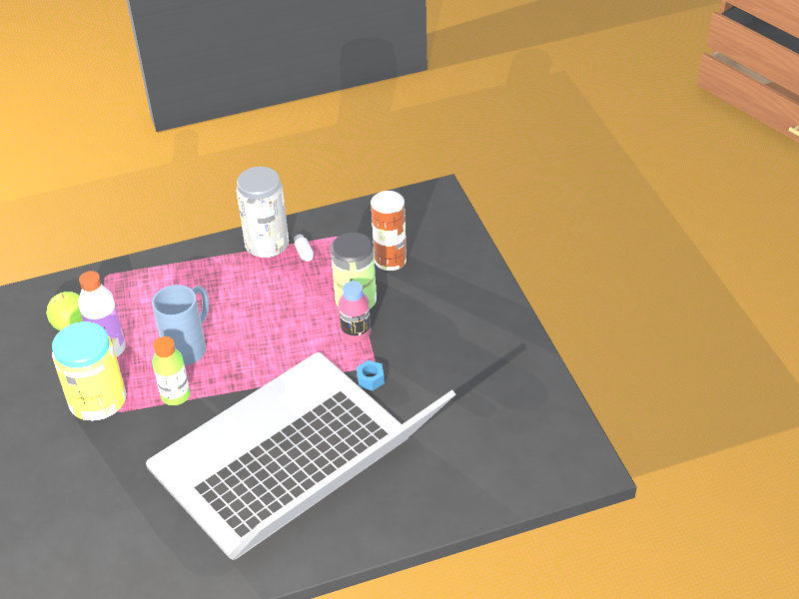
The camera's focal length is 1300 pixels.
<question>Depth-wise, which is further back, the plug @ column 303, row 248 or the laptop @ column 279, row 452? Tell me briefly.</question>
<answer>The plug is deeper.</answer>
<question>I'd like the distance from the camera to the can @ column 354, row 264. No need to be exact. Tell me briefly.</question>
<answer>I'd estimate 2.0m.</answer>
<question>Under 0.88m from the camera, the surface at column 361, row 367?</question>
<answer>nope</answer>
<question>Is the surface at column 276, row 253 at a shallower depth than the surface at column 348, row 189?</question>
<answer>yep</answer>
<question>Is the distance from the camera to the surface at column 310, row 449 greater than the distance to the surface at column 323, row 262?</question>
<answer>nope</answer>
